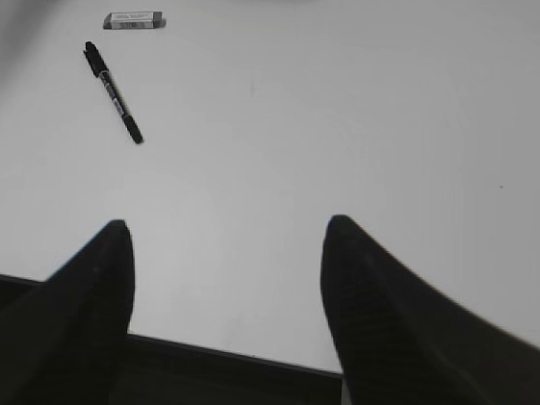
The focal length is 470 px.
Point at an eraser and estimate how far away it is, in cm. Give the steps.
Location: (117, 20)
Edge pixels: (104, 21), (162, 19)
Size in the image = √((162 − 104)² + (21 − 19)²) = 58 px
Physical size ≈ 6.1 cm
Distance = focal length × physical size / size in the image = 470 × 6.1 / 58 = 49.4 cm
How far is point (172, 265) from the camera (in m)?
0.351
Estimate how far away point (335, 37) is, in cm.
47.5
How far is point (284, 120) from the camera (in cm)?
41.9
